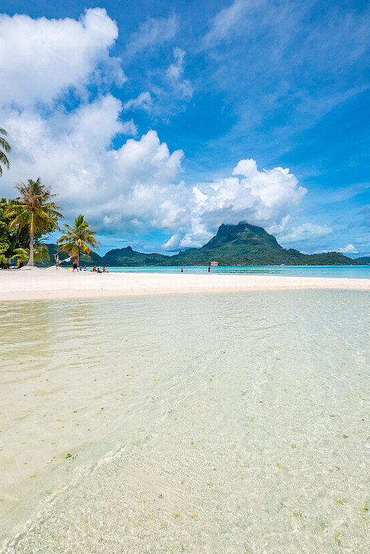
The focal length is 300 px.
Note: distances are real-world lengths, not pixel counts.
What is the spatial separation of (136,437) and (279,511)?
7.10 feet

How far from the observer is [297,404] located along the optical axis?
5880 mm

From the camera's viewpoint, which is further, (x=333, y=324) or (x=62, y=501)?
(x=333, y=324)

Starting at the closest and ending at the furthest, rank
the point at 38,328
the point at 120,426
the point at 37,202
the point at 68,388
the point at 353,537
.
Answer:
1. the point at 353,537
2. the point at 120,426
3. the point at 68,388
4. the point at 38,328
5. the point at 37,202

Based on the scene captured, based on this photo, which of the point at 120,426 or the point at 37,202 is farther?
the point at 37,202

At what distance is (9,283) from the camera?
26727 millimetres

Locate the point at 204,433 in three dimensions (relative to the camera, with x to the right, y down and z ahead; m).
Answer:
(0.29, 2.45, 4.81)

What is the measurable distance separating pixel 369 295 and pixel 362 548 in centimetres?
2792

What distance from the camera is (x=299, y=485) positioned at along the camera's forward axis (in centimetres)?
379

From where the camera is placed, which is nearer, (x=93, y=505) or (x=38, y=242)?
(x=93, y=505)

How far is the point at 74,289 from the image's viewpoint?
87.1 ft

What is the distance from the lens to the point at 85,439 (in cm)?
454

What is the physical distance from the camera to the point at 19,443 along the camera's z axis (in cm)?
436

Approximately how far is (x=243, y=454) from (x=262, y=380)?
8.90 ft

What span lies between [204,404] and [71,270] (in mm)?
43156

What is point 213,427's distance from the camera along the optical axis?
499 centimetres

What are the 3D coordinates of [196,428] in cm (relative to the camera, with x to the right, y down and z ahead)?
(16, 244, 495)

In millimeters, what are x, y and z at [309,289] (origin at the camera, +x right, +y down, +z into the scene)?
(13129, 1209, 32469)

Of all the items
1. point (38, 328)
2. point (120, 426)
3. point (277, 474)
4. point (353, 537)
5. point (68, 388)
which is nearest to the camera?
point (353, 537)

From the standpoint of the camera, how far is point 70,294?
23744mm

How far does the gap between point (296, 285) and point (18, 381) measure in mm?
33428

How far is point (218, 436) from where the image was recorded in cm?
475

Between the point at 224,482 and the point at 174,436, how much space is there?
1147mm
